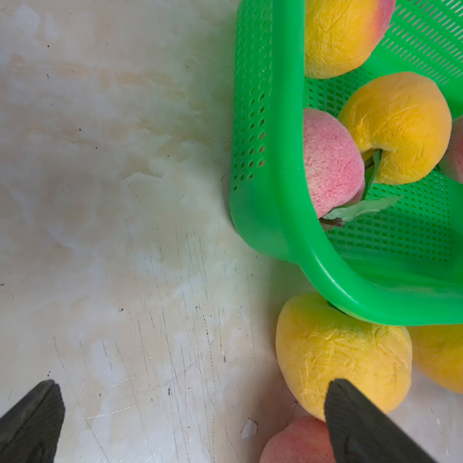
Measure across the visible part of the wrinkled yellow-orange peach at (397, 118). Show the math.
Actual size ≈ 7.5 cm
Endpoints: (374, 79), (429, 172)
Size in the image = √((429 − 374)² + (172 − 79)²) = 108 px
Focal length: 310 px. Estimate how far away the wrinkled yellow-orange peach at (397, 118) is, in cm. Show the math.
Distance from the camera = focal length × actual size ÷ size in the image = 310 × 7.5 ÷ 108 = 21.5 cm
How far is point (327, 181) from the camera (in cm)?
16.1
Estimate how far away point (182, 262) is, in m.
0.194
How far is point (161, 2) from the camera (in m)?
0.212
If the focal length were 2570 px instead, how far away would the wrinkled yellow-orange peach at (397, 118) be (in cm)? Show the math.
Distance from the camera = focal length × actual size ÷ size in the image = 2570 × 7.5 ÷ 108 = 178.5 cm
